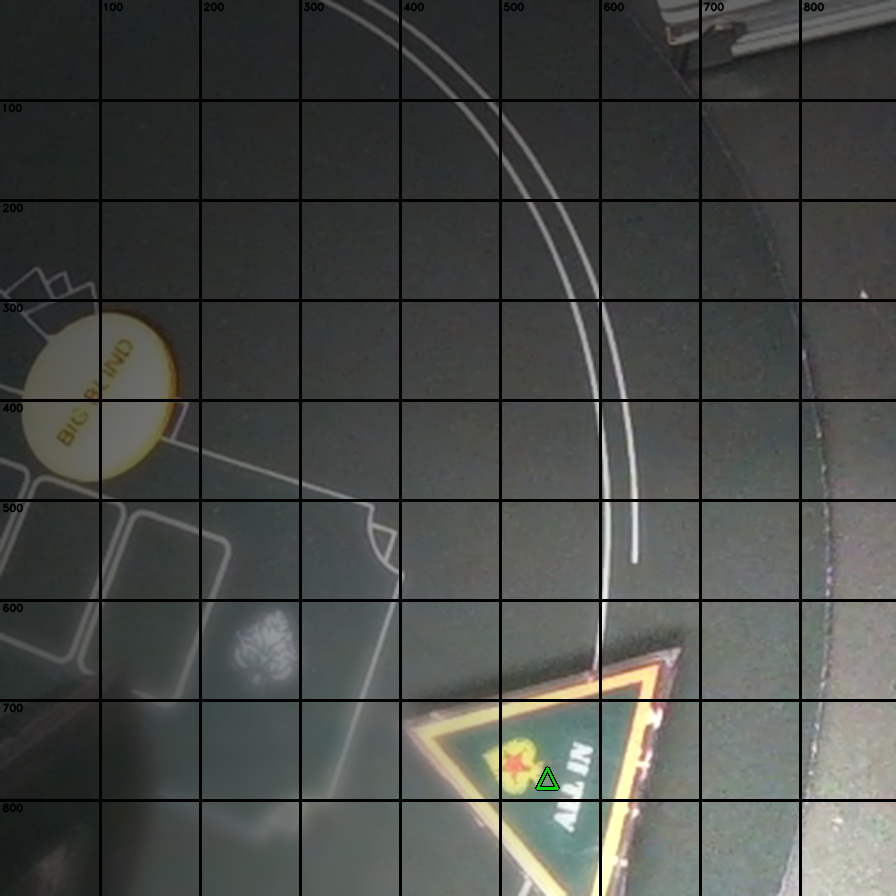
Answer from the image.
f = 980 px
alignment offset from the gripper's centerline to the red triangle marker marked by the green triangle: left: 1 cm / down: 10 cm
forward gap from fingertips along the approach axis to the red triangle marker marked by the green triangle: 9 cm
